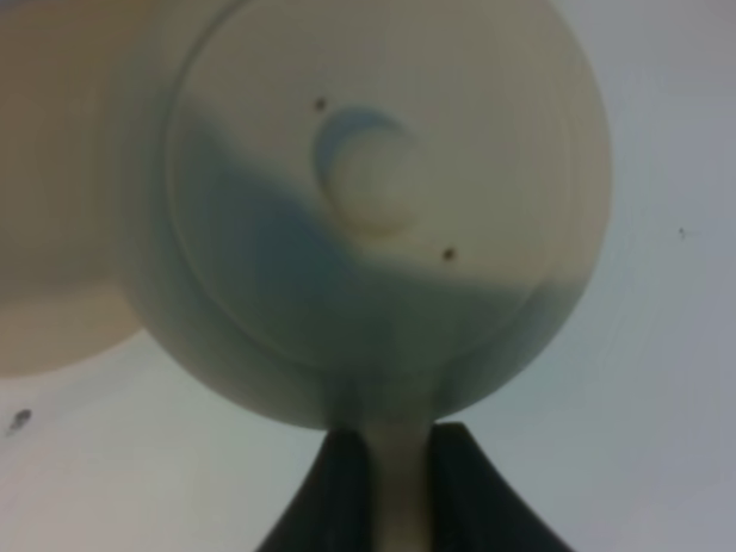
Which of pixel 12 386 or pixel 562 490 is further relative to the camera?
pixel 562 490

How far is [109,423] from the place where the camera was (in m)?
0.262

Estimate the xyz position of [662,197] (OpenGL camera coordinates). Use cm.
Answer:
(12.1, 3.2, -30.1)

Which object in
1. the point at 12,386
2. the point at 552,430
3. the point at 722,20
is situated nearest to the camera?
the point at 12,386

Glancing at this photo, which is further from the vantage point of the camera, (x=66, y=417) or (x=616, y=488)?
(x=616, y=488)

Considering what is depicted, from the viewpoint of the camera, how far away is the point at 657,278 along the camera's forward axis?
1.022ft

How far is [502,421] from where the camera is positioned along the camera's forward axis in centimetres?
33.6

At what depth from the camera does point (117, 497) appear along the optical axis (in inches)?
11.45

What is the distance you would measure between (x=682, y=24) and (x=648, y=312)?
4.64 inches

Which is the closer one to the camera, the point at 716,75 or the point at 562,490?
the point at 716,75

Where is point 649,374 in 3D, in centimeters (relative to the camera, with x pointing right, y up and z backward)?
(12.5, -4.4, -32.6)

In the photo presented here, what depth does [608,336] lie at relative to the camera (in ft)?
1.060

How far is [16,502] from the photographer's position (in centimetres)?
24.5

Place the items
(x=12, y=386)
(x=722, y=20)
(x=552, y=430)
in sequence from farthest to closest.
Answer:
(x=552, y=430) > (x=722, y=20) > (x=12, y=386)

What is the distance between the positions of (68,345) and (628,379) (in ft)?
0.768

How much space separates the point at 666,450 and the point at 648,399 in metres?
0.028

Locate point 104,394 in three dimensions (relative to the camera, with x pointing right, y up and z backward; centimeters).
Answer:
(-9.0, -4.0, -24.9)

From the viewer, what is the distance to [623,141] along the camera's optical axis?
0.991 feet

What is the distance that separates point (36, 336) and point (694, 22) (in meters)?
0.253

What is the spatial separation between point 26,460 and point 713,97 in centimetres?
27.7

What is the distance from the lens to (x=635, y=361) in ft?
1.065

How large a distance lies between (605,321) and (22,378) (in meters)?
0.232

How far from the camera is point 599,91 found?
0.296 meters
